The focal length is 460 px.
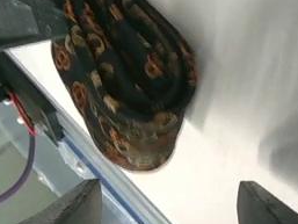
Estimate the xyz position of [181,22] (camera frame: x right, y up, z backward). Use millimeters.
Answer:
(11, 29, -150)

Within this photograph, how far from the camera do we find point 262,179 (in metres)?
0.17

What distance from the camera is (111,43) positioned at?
0.500ft

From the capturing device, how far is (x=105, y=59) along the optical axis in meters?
0.15

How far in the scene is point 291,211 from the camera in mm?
105

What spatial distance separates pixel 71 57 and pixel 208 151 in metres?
0.07

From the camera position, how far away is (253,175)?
0.589 feet

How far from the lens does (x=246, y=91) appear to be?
0.14m

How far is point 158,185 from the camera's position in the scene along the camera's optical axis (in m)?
0.29

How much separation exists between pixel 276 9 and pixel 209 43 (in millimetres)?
35

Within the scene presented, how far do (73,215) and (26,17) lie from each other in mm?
86

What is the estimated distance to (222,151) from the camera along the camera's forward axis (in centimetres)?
18.7

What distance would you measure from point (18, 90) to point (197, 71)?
0.30m

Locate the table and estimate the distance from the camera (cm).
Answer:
(167, 195), 29.0 cm

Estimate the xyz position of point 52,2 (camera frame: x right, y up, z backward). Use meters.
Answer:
(-0.034, 0.038, -0.161)
